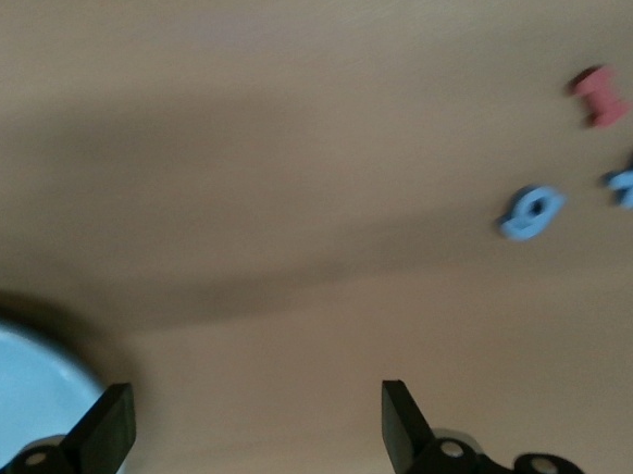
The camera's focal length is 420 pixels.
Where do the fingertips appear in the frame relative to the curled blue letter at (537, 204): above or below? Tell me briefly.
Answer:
The fingertips appear below the curled blue letter at (537, 204) in the frame.
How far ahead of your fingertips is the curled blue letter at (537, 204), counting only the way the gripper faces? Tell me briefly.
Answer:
Looks like 9 cm.
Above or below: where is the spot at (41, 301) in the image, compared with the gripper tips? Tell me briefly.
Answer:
The spot at (41, 301) appears above the gripper tips in the image.
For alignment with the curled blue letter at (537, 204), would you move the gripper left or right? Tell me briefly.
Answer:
From what I can see, right.
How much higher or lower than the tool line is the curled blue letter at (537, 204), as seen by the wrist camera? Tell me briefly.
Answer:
Roughly 7 cm up.
